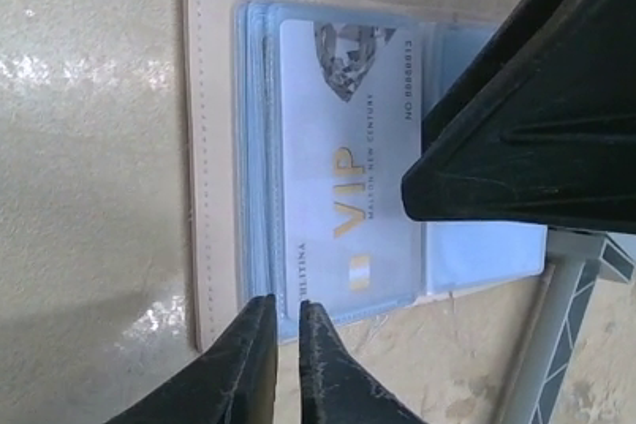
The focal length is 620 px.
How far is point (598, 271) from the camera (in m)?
0.26
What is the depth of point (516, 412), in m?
0.25
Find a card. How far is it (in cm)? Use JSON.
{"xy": [350, 122], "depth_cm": 18.7}
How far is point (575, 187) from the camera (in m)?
0.15
